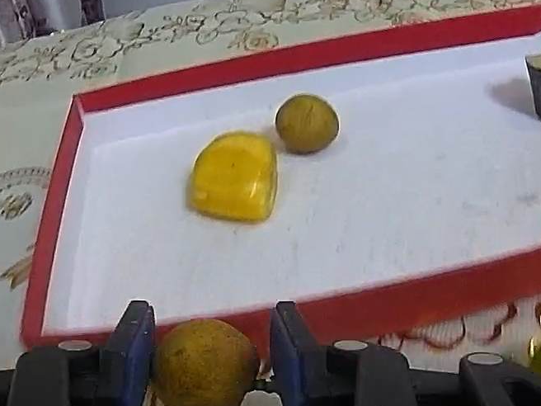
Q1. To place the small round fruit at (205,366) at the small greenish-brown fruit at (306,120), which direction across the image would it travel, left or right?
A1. right

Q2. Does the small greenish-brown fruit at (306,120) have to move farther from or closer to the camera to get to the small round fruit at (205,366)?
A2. closer

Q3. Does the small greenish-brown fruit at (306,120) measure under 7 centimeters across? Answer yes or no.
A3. yes

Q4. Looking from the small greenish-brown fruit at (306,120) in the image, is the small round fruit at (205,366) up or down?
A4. down

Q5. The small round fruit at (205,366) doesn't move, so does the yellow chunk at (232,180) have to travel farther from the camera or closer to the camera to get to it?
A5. closer

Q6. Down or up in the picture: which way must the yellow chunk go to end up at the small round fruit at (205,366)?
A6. down

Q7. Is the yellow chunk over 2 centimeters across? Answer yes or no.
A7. yes

